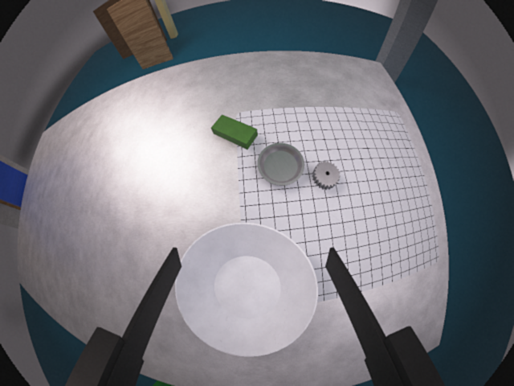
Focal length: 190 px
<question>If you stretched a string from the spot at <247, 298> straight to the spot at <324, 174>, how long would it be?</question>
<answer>24.9 centimetres</answer>
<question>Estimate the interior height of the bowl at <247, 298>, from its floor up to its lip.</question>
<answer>4.7 centimetres</answer>
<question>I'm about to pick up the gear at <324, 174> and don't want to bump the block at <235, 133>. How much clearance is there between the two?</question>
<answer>13.1 centimetres</answer>
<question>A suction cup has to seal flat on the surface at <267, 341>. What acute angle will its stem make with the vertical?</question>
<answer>45°</answer>
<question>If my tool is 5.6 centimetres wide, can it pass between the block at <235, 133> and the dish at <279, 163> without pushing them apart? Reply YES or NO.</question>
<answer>NO</answer>
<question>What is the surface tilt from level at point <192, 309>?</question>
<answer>45°</answer>
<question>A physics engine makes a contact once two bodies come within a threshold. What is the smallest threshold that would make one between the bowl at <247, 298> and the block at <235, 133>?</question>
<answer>15.2 centimetres</answer>
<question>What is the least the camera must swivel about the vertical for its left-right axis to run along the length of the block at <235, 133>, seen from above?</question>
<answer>31°</answer>
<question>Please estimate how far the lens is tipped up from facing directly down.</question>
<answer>17°</answer>
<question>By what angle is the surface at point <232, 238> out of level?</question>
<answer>44°</answer>
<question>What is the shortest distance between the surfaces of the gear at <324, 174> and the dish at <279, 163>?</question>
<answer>1.8 centimetres</answer>
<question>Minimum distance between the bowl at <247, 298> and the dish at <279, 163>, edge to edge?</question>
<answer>8.6 centimetres</answer>
